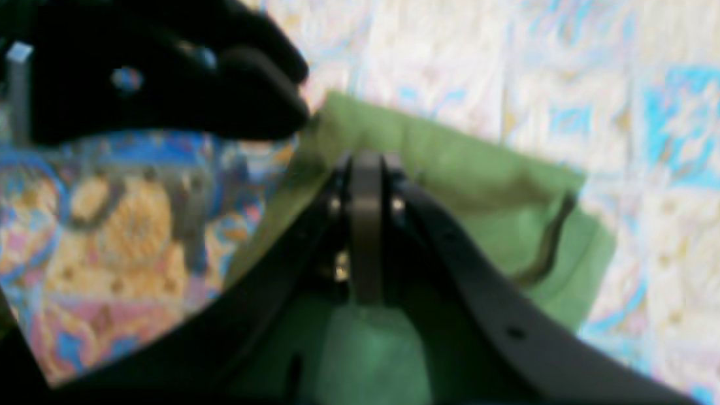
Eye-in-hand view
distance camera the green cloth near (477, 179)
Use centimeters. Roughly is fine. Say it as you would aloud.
Twenty centimetres
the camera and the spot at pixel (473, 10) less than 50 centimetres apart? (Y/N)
Y
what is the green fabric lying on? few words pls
on a colorful patterned surface
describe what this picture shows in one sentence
A blurry wrist-camera view shows dark gripper parts over a crumpled green cloth on a surface with a blue, white and orange pattern.
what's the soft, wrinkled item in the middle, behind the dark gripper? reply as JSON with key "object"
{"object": "green cloth"}
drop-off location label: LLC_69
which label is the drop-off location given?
The drop-off location label is LLC_69.
